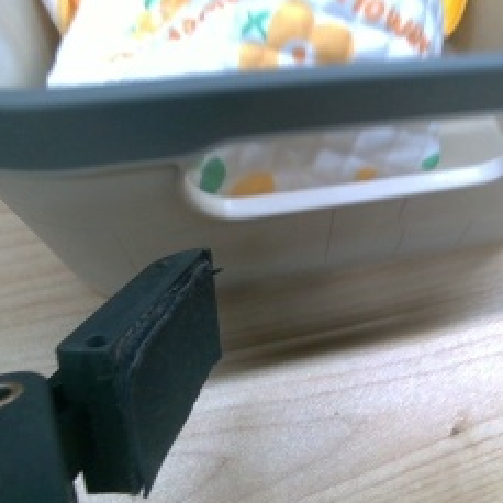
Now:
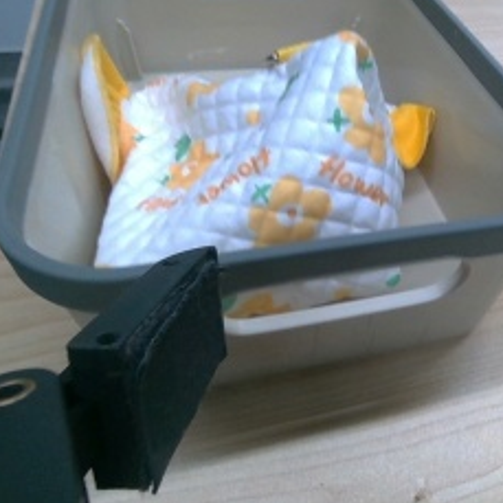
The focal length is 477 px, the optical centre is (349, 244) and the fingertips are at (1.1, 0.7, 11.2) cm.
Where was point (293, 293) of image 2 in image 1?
[299, 173]
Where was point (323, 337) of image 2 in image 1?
[342, 229]
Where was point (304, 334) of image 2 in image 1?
[316, 224]
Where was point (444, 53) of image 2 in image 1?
out of view
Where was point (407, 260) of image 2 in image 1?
[463, 111]
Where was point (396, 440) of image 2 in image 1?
[428, 362]
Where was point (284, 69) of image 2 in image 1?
out of view
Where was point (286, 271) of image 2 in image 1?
[293, 116]
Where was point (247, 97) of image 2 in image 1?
out of view
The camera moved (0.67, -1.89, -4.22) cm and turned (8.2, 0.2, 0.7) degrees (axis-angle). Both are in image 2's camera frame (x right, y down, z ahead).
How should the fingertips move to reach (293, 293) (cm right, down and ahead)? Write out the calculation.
Match in image 1: (299, 173)
Lens distortion: small
Corrected for the turn = (299, 173) rotated by (-8.2, -0.2, -0.7) degrees = (297, 242)
Disparity in y = 242 - 293 = -51 px
Pixels from centre = 242 - 244 = -2 px
Depth = (focal length * move down - pixels from centre * move ahead) / disparity = (477 * (-1.89) - (-2) * (-4.22)) / (-51) = (-901.53 - 8.44) / (-51) = -909.97 / (-51) = 17.8 cm
Right of the camera = (x - centre x) * depth / focal length = (293 - 349) * 17.8 / 477 = -2.1 cm
Down from the camera = (y - centre y) * depth / focal length = (293 - 244) * 17.8 / 477 = 1.8 cm
From the fingertips = (right, down, depth) - fingertips = (-2.1, 1.8, 17.8) - (1.1, 0.7, 11.2) = (-3.2, 1.1, 6.6) cm
Between the fingers? no
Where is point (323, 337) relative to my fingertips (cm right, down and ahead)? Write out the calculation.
Match in image 1: (342, 229)
Lens distortion: small
Corrected for the turn = (342, 229) rotated by (-8.2, -0.2, -0.7) degrees = (341, 298)
Disparity in y = 298 - 337 = -39 px
Pixels from centre = 298 - 244 = 54 px
Depth = (focal length * move down - pixels from centre * move ahead) / disparity = (477 * (-1.89) - 54 * (-4.22)) / (-39) = (-901.53 - (-227.88)) / (-39) = -673.65 / (-39) = 17.3 cm
Right of the camera = (x - centre x) * depth / focal length = (323 - 349) * 17.3 / 477 = -0.9 cm
Down from the camera = (y - centre y) * depth / focal length = (337 - 244) * 17.3 / 477 = 3.4 cm
From the fingertips = (right, down, depth) - fingertips = (-0.9, 3.4, 17.3) - (1.1, 0.7, 11.2) = (-2.0, 2.7, 6.1) cm
Between the fingers? no
